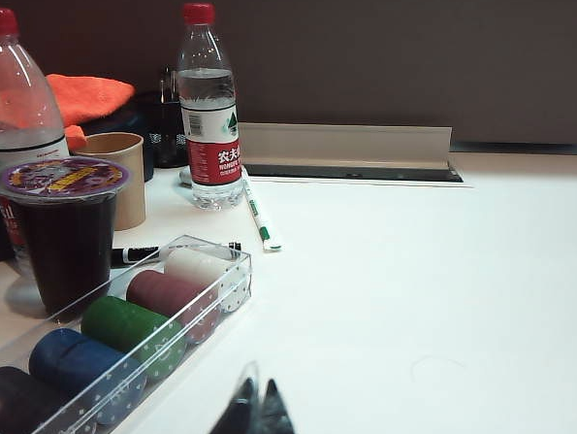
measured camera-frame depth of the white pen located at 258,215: 529 millimeters.
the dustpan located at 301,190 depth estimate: No dustpan visible.
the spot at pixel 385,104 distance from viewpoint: 713 millimeters.
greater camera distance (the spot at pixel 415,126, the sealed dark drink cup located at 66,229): The spot at pixel 415,126.
